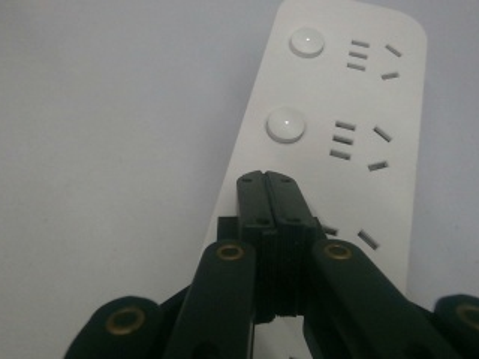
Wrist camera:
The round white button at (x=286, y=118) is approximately 0.014 m in width.
